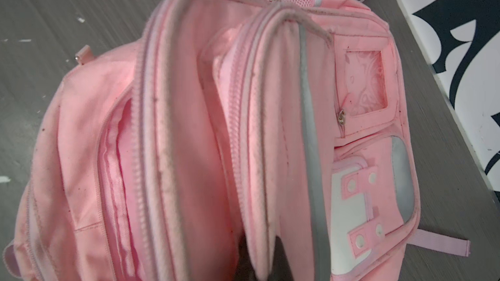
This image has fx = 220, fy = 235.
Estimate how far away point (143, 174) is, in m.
0.069
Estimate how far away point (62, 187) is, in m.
0.153
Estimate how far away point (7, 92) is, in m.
0.234
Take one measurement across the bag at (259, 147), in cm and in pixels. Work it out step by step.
Actual size: about 38.4 cm
Edges: (34, 149), (411, 147)
Size in pixels = sqrt((411 - 34)^2 + (149 - 147)^2) = 377 px
